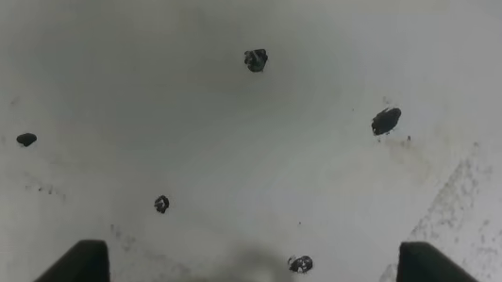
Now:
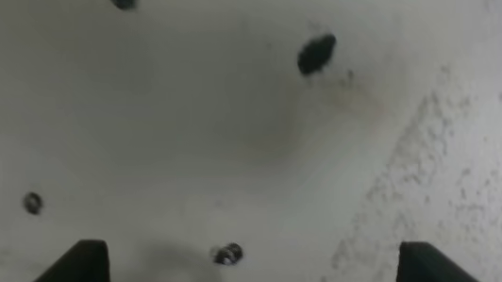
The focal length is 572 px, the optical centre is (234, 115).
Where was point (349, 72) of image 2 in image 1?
[408, 137]
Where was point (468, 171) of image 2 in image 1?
[487, 221]
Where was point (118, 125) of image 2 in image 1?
[235, 155]
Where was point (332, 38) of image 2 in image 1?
[398, 111]
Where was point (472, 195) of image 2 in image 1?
[489, 241]
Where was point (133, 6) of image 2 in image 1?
[261, 70]
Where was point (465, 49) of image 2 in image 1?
[491, 133]
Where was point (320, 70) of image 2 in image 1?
[387, 133]
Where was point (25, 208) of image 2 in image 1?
[156, 207]
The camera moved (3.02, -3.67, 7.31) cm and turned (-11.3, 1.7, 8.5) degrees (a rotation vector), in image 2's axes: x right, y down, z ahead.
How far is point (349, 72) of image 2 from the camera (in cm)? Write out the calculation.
In image 1: (408, 137)
Lens distortion: small
With the camera's turn undone = (408, 137) rotated by (11.3, -1.7, -8.5) degrees = (385, -1)
Shift in y = -1 - 72 = -73 px
Pixels from centre = -1 - 115 = -116 px
Depth = (focal length * move down - pixels from centre * move ahead) / shift = (572 * (-3.67) - (-116) * 7.31) / (-73) = (-2099.24 - (-847.96)) / (-73) = -1251.28 / (-73) = 17.1 cm
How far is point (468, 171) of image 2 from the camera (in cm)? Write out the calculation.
In image 1: (487, 221)
Lens distortion: small
With the camera's turn undone = (487, 221) rotated by (11.3, -1.7, -8.5) degrees = (469, 71)
Shift in y = 71 - 171 = -100 px
Pixels from centre = 71 - 115 = -44 px
Depth = (focal length * move down - pixels from centre * move ahead) / shift = (572 * (-3.67) - (-44) * 7.31) / (-100) = (-2099.24 - (-321.64)) / (-100) = -1777.6 / (-100) = 17.8 cm
